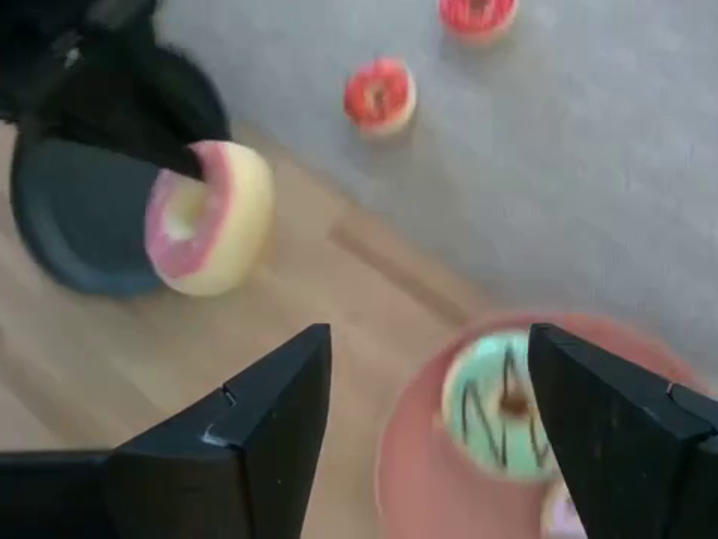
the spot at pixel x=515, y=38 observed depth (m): 0.309
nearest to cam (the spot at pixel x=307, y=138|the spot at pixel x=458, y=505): spot at pixel x=458, y=505
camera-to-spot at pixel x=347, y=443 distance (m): 0.328
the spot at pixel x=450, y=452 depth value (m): 0.301
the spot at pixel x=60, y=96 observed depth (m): 0.196
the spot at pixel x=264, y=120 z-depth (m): 0.362
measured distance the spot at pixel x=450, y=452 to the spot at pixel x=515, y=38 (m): 0.268
